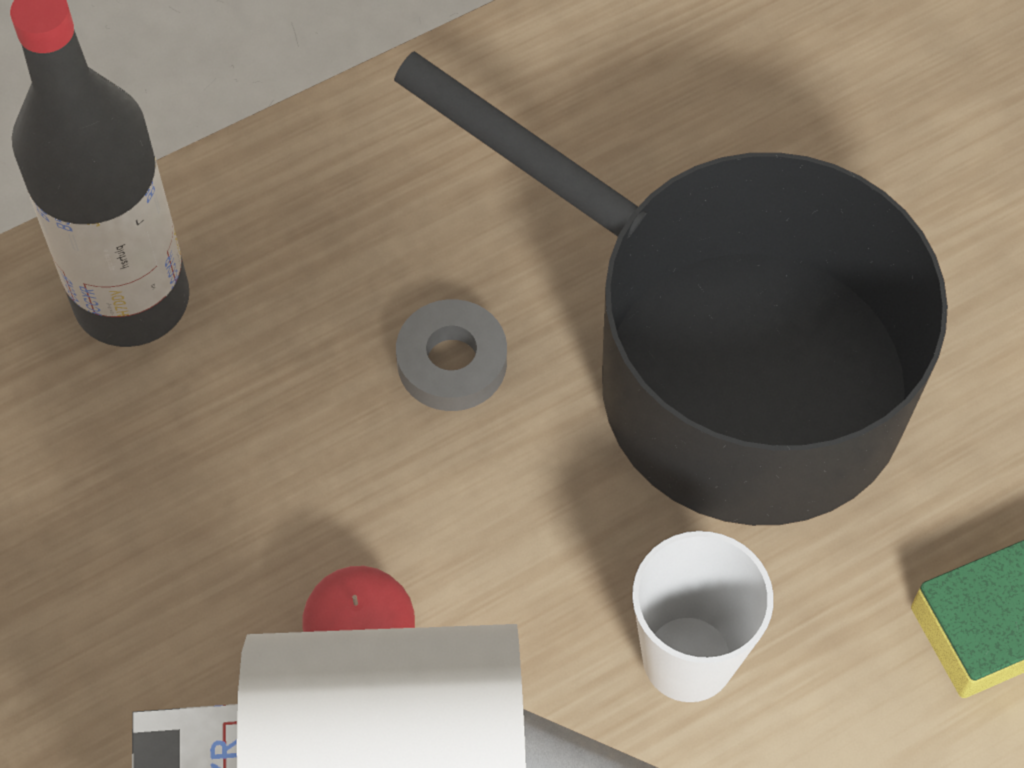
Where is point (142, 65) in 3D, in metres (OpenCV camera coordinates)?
(-0.398, -0.343, 2.250)

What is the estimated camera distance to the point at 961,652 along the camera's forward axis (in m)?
1.202

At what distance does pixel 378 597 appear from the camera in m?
1.194

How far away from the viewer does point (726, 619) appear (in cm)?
122.6

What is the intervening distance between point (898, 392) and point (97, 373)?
0.507 m

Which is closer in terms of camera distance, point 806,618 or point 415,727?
point 415,727

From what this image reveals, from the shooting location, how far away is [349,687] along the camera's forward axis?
66.2 cm

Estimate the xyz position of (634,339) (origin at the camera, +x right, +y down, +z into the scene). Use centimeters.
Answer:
(7.8, -2.8, 133.2)

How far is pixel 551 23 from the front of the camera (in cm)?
144.9

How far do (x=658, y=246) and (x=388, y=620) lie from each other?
29.9 centimetres

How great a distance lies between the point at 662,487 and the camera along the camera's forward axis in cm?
128.1

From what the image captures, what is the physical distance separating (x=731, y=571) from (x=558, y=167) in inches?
10.34

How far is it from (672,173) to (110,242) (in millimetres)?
388

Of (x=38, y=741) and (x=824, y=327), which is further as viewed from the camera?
(x=824, y=327)

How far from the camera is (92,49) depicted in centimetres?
226.0

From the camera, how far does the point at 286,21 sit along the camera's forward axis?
227.8cm
